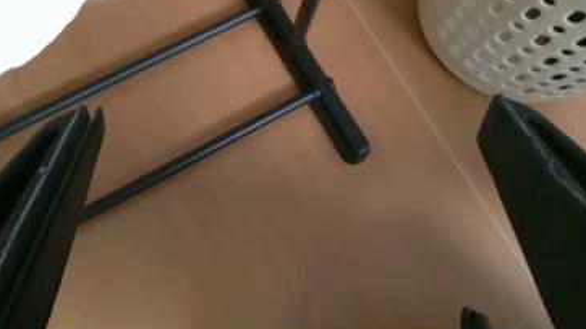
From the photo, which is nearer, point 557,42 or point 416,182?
point 557,42

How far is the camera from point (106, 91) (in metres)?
0.80

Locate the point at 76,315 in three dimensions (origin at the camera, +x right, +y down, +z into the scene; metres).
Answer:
(-0.299, 0.207, 0.715)

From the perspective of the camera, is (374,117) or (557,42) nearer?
(557,42)

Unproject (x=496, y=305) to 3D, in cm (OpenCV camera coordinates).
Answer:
(29.2, 20.3, 80.1)

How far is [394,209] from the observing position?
817 mm

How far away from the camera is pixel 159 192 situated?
2.537ft

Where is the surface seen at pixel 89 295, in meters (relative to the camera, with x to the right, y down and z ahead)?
(-0.284, 0.182, 0.723)

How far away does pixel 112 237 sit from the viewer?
2.451 feet

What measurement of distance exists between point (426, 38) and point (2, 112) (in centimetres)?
68.8

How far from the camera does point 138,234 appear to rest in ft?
2.47

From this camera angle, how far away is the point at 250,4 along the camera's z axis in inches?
33.90

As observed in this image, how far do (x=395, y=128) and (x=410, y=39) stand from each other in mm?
161

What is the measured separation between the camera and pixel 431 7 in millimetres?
822

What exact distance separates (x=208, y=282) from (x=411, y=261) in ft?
0.98

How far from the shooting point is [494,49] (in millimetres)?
743

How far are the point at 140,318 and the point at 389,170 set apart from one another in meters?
0.42

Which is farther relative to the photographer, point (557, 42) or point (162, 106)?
point (162, 106)

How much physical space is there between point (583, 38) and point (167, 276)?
611mm

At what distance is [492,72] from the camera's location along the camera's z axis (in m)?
0.79

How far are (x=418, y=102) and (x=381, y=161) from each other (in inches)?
4.68
